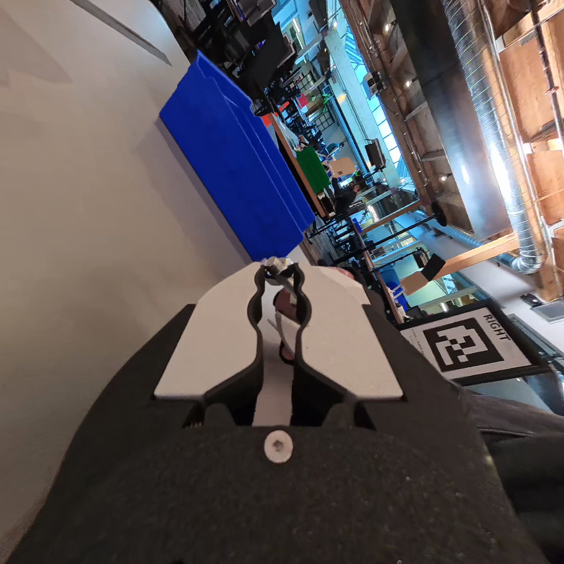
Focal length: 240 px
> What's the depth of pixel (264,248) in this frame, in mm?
394 millimeters
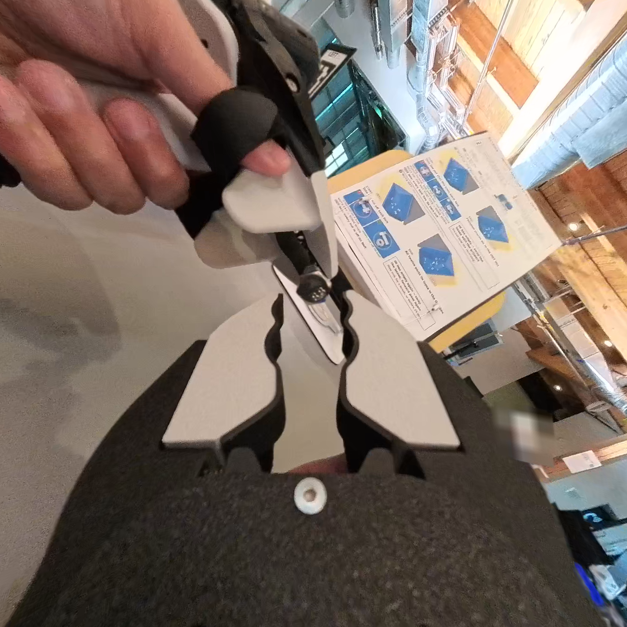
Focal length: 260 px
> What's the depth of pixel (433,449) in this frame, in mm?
61 millimeters
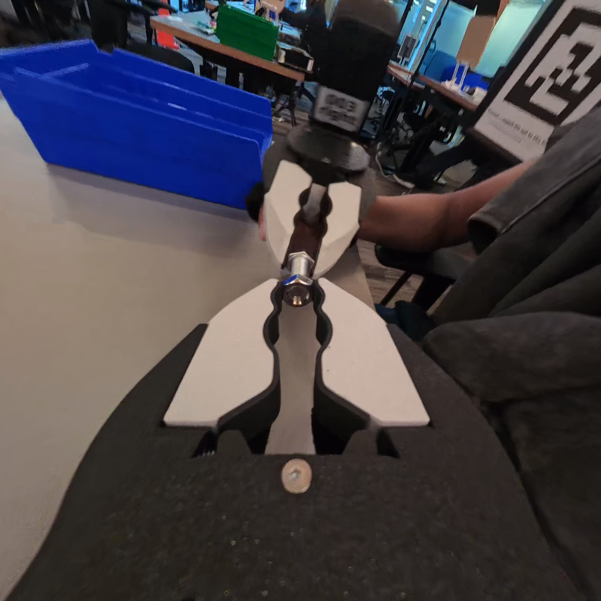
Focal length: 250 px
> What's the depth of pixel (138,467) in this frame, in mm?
54 millimeters
